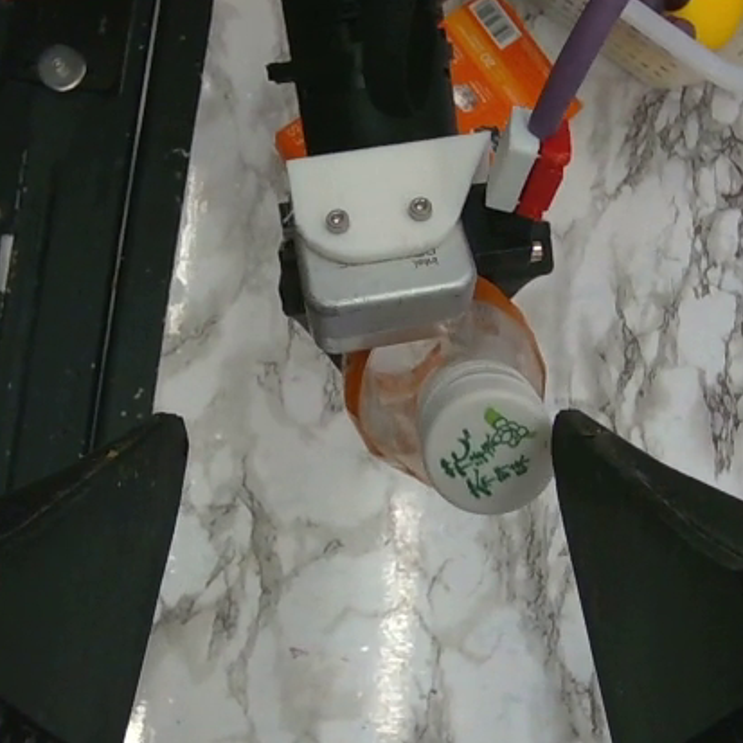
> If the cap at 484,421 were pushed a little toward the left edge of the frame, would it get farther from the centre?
No
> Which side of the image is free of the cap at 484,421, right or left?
Left
